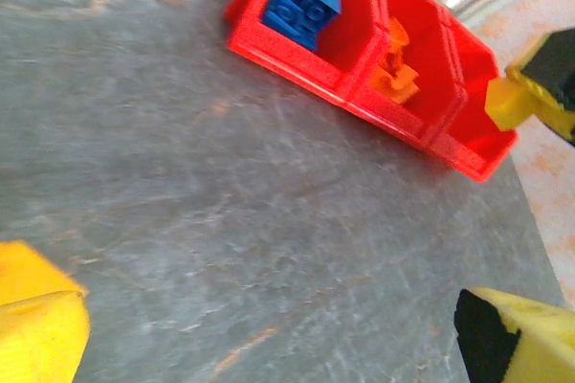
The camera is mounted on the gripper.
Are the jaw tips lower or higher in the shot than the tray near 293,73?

Lower

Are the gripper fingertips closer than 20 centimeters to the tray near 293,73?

No

